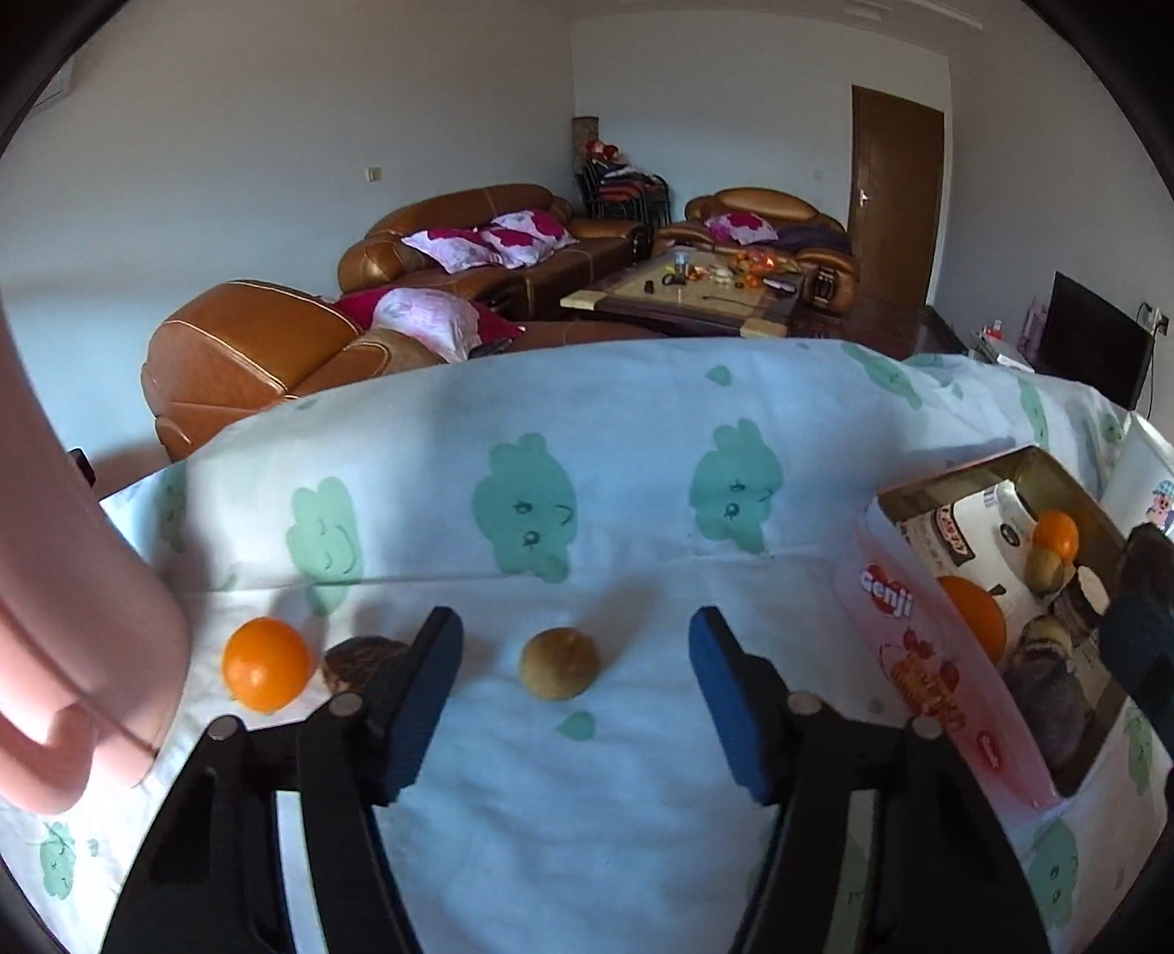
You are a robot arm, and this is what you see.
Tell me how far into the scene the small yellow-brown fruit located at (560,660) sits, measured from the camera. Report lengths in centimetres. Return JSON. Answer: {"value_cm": 13.9}
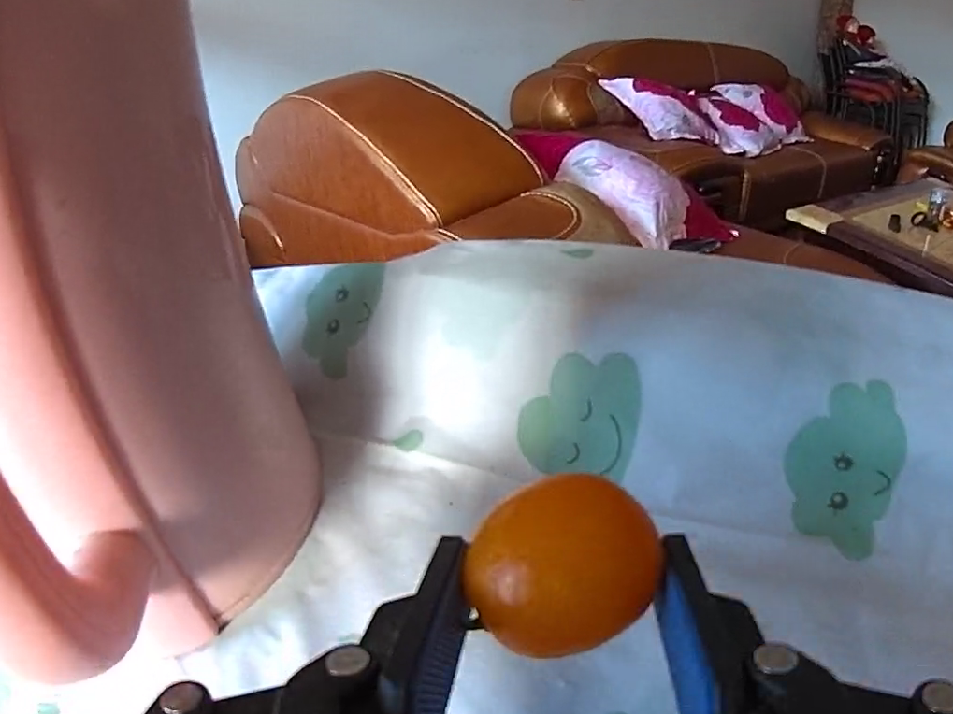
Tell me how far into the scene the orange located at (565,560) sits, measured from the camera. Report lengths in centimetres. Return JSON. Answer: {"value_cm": 9.7}
